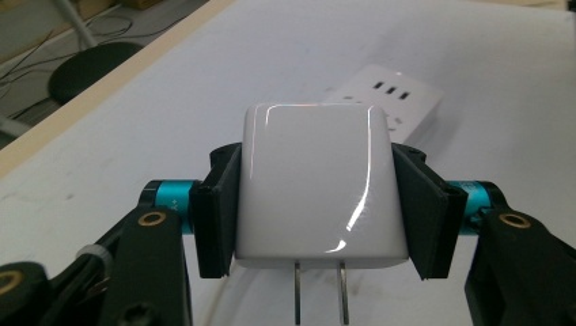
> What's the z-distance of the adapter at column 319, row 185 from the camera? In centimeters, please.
9 cm
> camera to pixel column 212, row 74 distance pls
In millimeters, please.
390 mm
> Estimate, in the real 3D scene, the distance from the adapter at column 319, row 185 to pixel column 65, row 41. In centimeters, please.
261 cm
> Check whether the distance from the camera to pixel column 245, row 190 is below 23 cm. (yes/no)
yes
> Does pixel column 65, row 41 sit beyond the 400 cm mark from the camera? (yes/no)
no
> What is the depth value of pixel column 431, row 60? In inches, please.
14 in
